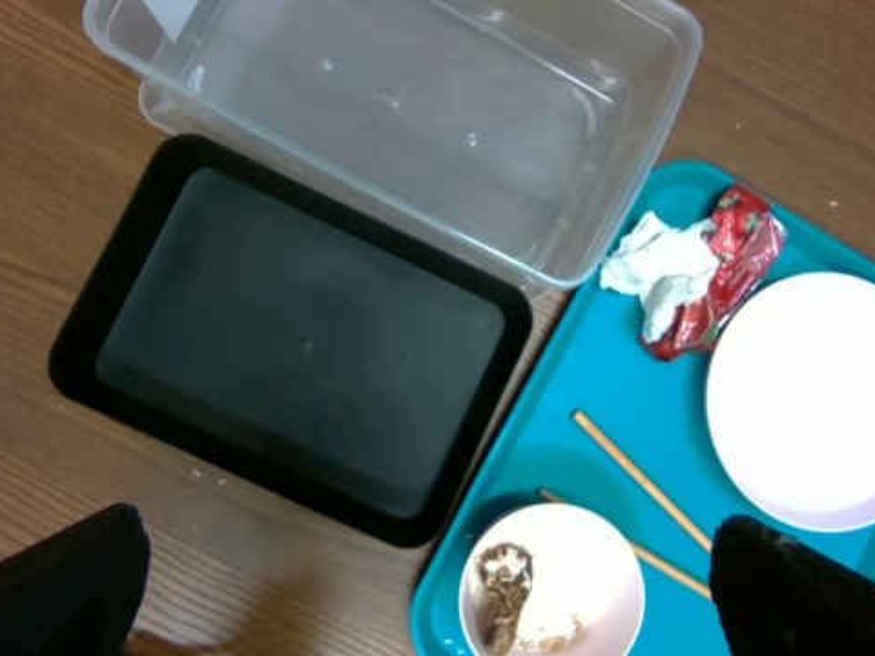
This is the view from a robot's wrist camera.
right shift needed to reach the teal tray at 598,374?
Yes.
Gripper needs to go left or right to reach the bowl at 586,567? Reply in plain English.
Pretty sure it's right.
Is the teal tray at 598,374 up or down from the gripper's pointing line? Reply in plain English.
It's down in the gripper's frame.
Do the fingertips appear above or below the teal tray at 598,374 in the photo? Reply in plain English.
The fingertips appear below the teal tray at 598,374 in the photo.
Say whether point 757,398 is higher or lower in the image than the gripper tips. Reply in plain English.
Point 757,398 is higher in the image.
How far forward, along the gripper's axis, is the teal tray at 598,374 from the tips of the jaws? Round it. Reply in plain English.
About 30 centimetres.
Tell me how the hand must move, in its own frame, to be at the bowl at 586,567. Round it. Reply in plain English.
It's 10 centimetres right, 25 centimetres down and 22 centimetres forward.
